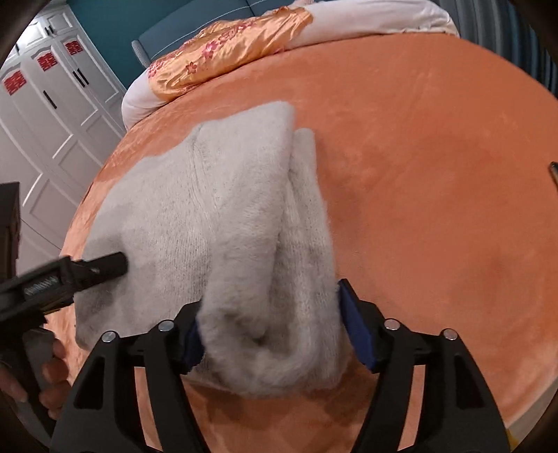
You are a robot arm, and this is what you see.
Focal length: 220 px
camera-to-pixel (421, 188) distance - 0.146 metres
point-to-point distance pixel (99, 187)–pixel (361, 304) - 0.809 metres
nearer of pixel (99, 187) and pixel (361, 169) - Pixel (361, 169)
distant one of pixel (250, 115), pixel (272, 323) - Pixel (250, 115)
